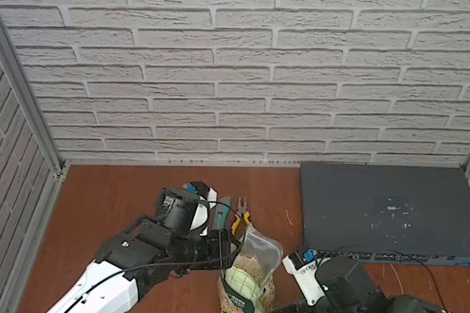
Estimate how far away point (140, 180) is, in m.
1.242
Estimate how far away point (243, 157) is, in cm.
125.6
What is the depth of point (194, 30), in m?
0.965
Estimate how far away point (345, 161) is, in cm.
127.1
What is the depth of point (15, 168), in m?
1.066
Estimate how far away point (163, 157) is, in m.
1.266
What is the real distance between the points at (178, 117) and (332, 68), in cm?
41.5
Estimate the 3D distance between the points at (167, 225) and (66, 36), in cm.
62.9
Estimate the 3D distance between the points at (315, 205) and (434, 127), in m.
0.406
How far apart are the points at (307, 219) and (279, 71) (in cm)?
36.6
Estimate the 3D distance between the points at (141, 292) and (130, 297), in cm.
2.7
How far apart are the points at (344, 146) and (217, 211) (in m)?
0.414
